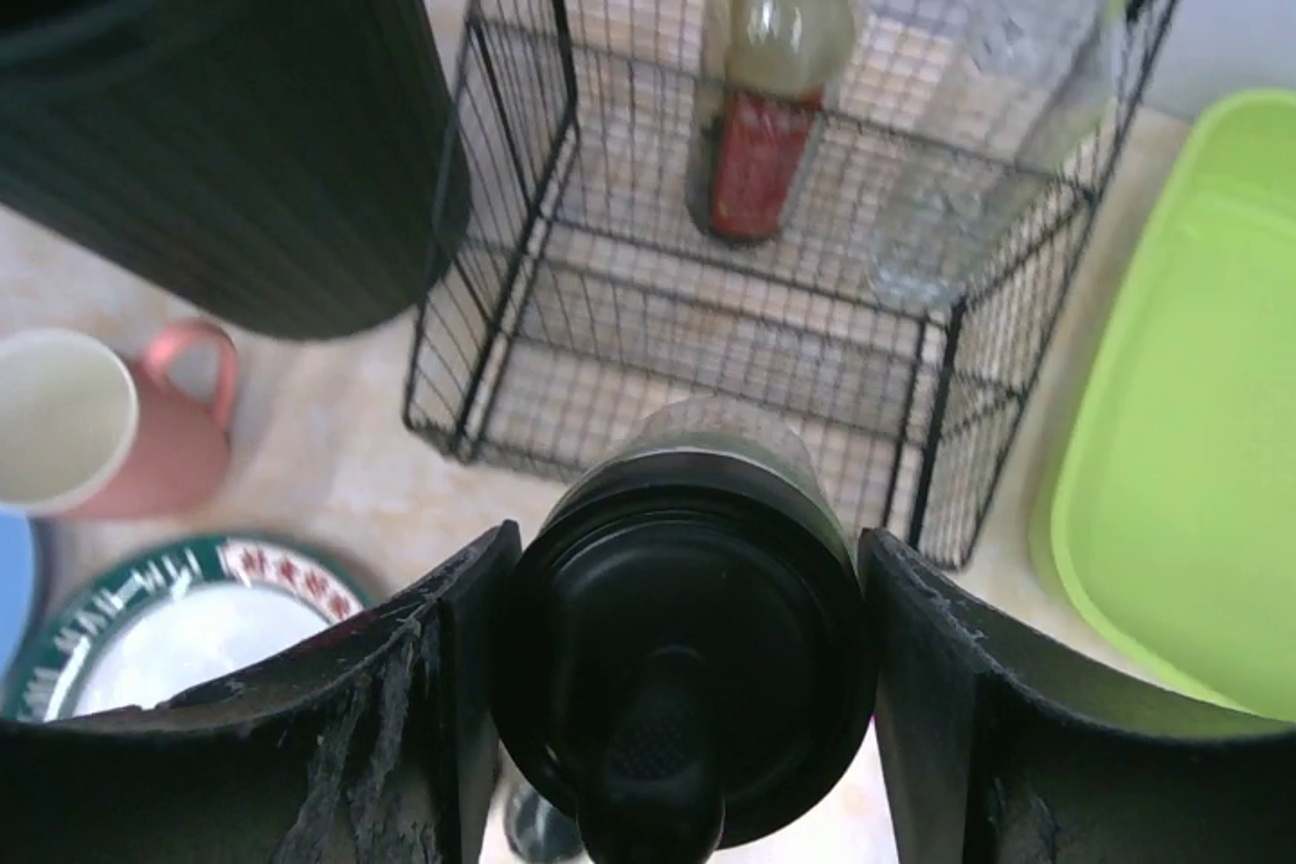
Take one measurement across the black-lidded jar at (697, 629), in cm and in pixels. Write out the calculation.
Actual size ≈ 6.1 cm
Edges: (498, 727), (849, 556)
Apparent size = √((849 - 498)² + (727 - 556)²) = 390 px
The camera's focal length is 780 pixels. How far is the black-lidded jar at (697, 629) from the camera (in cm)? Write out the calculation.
Distance from the camera = focal length × actual size / apparent size = 780 × 6.1 / 390 = 12.2 cm
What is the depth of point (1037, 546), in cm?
42.7
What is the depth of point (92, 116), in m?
0.230
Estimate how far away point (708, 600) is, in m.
0.116
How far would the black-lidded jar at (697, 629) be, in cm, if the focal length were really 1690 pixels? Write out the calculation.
Distance from the camera = focal length × actual size / apparent size = 1690 × 6.1 / 390 = 26.4 cm
